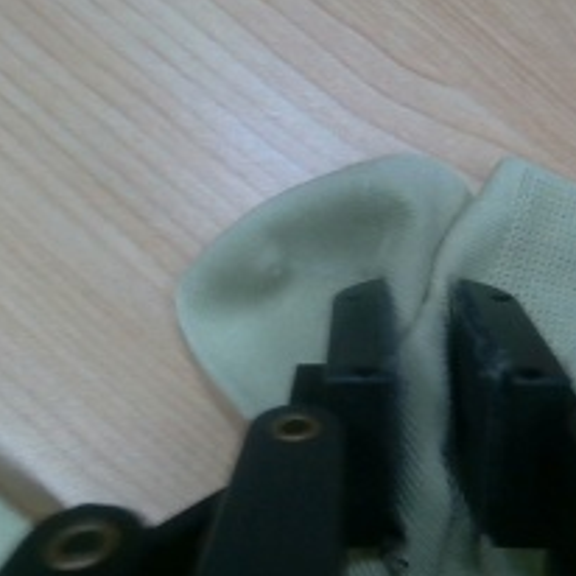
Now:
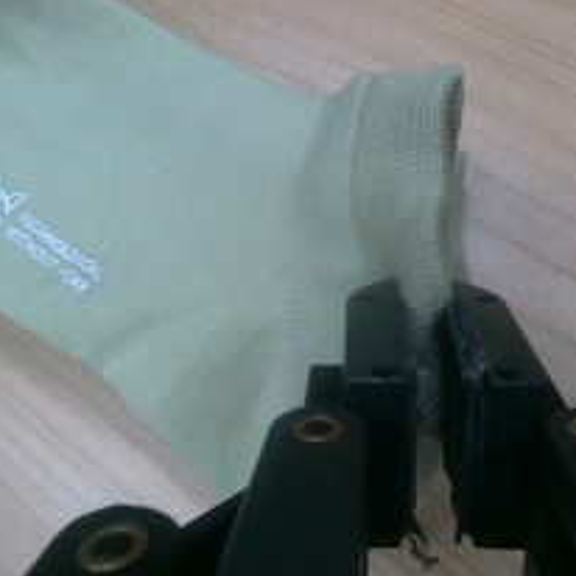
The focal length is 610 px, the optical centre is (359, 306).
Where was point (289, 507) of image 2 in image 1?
on the gripper
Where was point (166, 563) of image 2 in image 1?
on the gripper
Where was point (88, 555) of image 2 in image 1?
on the gripper
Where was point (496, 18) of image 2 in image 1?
out of view
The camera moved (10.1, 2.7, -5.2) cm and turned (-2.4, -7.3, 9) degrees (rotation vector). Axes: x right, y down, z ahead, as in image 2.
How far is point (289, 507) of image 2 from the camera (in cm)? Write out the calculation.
In image 1: it moves with the camera, so can't triangulate
Estimated depth: about 5.9 cm
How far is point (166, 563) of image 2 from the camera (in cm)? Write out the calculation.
In image 1: it moves with the camera, so can't triangulate
Estimated depth: about 5.7 cm
